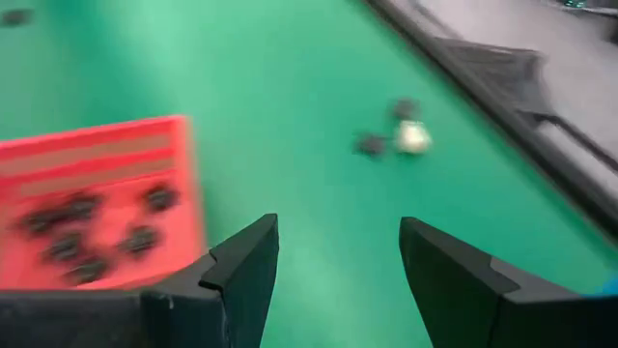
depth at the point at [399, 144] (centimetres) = 30
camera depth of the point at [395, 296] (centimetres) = 22
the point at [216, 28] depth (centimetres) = 38
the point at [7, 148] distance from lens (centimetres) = 21
